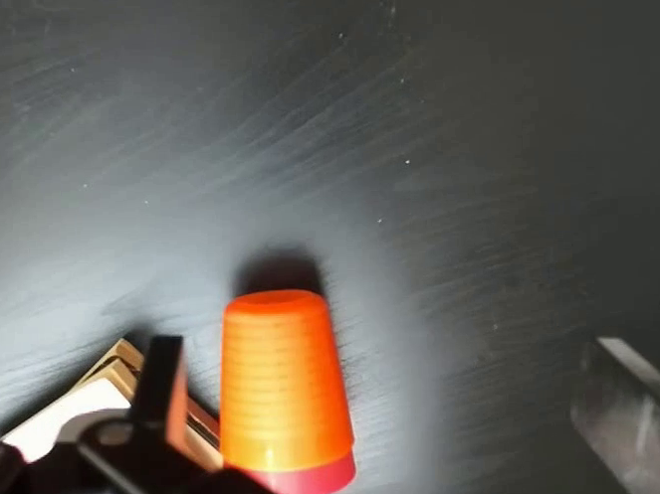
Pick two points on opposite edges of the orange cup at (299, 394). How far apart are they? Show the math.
Physical span: about 6.7 cm
Edge pixels: (221, 400), (345, 392)
Apparent span = sqrt((345 - 221)^2 + (400 - 392)^2) = 124 px
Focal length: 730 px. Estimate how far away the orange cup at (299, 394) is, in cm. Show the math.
Distance from the camera = focal length * physical span / apparent span = 730 * 6.7 / 124 = 39.4 cm
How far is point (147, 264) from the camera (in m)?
0.43
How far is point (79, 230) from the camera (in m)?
0.43
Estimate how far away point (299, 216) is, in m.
0.42
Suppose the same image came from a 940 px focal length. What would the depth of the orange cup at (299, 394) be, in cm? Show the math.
Distance from the camera = focal length * physical span / apparent span = 940 * 6.7 / 124 = 50.8 cm
